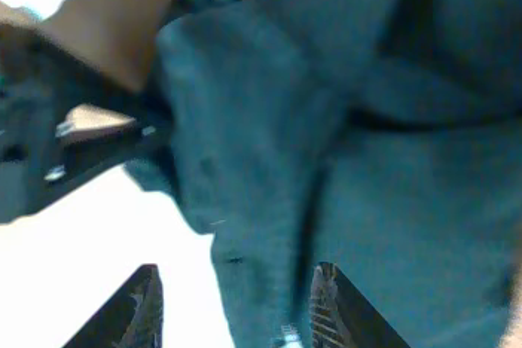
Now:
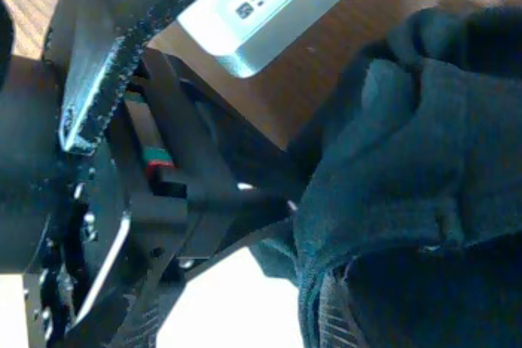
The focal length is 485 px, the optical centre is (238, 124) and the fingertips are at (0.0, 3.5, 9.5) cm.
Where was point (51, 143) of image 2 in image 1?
out of view
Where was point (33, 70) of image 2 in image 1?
out of view
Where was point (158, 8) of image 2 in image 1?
out of view
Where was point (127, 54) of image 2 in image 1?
out of view
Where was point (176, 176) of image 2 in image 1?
[0, 88]
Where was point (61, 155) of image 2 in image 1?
out of view
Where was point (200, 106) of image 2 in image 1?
[40, 54]
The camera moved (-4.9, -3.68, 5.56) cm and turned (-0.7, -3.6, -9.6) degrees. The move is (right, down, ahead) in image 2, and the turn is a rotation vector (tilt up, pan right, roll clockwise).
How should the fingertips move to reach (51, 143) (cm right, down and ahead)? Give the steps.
In image 1: out of view, so can't triangulate
Depth by eye ≈ 11.0 cm
Right of the camera = (x − centre x) × depth ÷ focal length = (51 − 238) × 11.0 ÷ 485 = -4.2 cm
Down from the camera = (y − centre y) × depth ÷ focal length = (143 − 124) × 11.0 ÷ 485 = 0.4 cm
Offset = (right, down, depth) − fingertips = (-4.2, 0.4, 11.0) − (0.0, 3.5, 9.5) = (-4.2, -3.1, 1.5) cm
Between the fingers? no
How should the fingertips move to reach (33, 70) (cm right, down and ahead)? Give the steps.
In image 1: out of view, so can't triangulate
Depth by eye ≈ 12.1 cm
Right of the camera = (x − centre x) × depth ÷ focal length = (33 − 238) × 12.1 ÷ 485 = -5.1 cm
Down from the camera = (y − centre y) × depth ÷ focal length = (70 − 124) × 12.1 ÷ 485 = -1.3 cm
Offset = (right, down, depth) − fingertips = (-5.1, -1.3, 12.1) − (0.0, 3.5, 9.5) = (-5.1, -4.8, 2.6) cm
Between the fingers? no
